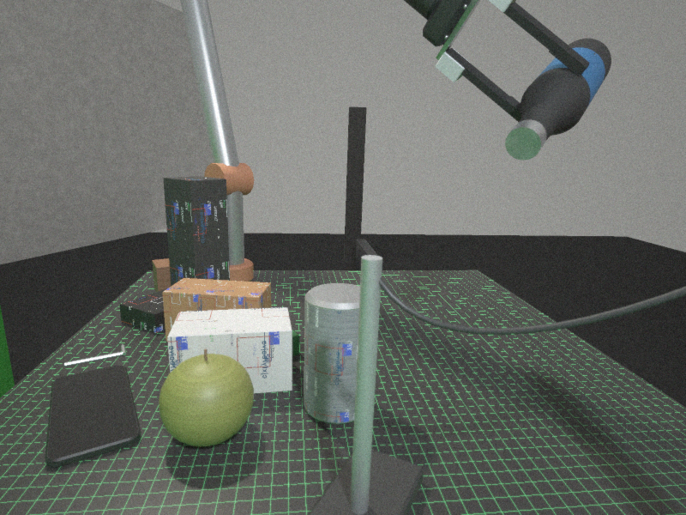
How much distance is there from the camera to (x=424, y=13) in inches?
17.53

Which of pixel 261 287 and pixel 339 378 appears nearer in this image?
pixel 339 378

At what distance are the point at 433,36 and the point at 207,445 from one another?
0.45 meters

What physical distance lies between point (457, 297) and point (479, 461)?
16.86 inches

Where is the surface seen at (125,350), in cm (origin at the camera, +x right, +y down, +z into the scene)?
(-27.0, 11.6, 52.5)

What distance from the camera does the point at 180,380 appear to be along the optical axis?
34.5cm

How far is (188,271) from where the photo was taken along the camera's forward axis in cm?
66.2

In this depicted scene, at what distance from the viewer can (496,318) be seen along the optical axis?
67.5 cm

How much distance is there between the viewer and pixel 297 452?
362 mm

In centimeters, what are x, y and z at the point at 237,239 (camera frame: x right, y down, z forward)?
(-19.7, -3.4, 78.7)

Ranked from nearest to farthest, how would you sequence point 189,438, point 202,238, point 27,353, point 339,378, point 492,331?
1. point 492,331
2. point 189,438
3. point 339,378
4. point 202,238
5. point 27,353

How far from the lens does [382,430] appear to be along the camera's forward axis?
1.295 ft

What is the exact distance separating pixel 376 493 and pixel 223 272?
1.552 ft

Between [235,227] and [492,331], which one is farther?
[235,227]

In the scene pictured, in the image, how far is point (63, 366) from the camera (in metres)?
0.49

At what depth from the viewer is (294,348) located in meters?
0.53

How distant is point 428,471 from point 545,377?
0.23 meters
